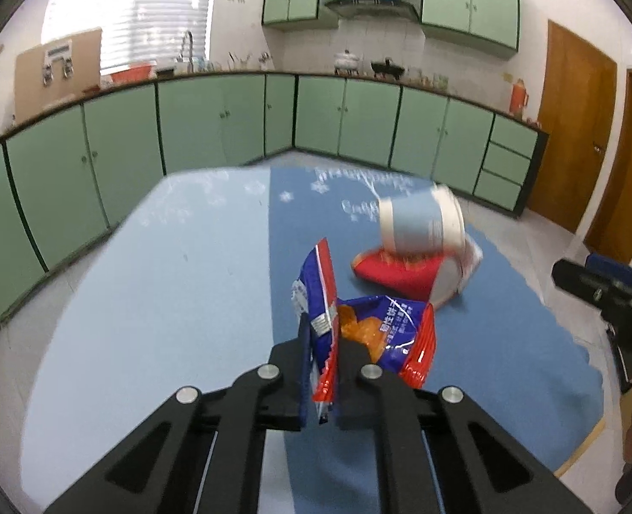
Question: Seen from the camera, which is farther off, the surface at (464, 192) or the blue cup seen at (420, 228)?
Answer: The surface at (464, 192).

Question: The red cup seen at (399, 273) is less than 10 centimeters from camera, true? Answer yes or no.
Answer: No.

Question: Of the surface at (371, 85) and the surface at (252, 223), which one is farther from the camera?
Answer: The surface at (371, 85).

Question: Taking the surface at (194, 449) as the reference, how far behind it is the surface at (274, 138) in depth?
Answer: 203.6 centimeters.

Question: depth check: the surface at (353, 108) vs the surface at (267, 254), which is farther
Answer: The surface at (353, 108).

